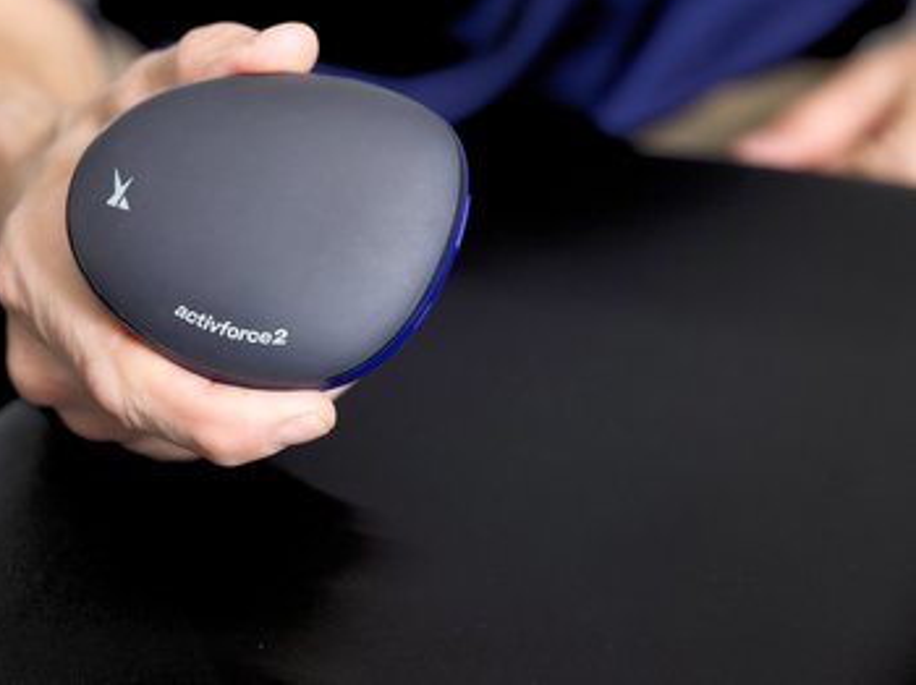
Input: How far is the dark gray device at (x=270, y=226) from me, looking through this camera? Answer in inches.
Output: Around 20.0 inches.
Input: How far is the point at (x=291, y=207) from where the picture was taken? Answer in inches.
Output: Around 20.0 inches.
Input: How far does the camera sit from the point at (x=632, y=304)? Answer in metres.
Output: Around 0.596 metres.
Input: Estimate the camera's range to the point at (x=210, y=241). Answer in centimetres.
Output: Around 51.3 centimetres.
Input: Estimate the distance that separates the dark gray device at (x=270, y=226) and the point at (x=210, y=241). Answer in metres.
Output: Around 0.017 metres.
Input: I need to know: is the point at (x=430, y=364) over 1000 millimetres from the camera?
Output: No.
